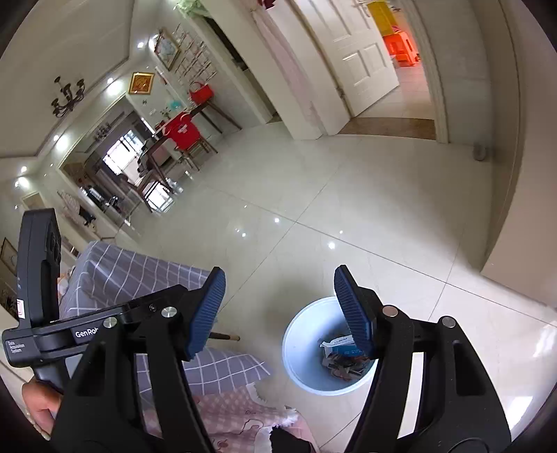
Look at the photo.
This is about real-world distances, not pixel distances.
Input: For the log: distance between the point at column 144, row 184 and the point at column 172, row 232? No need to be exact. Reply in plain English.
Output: Straight line: 1.3 m.
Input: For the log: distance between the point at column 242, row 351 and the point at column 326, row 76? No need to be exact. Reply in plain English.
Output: Straight line: 1.7 m.
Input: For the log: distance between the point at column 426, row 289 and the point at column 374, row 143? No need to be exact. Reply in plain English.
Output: Straight line: 1.0 m.
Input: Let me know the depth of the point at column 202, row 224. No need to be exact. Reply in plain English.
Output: It's 1.6 m away.
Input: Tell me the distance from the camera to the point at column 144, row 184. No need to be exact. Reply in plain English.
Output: Estimated at 2.6 m.
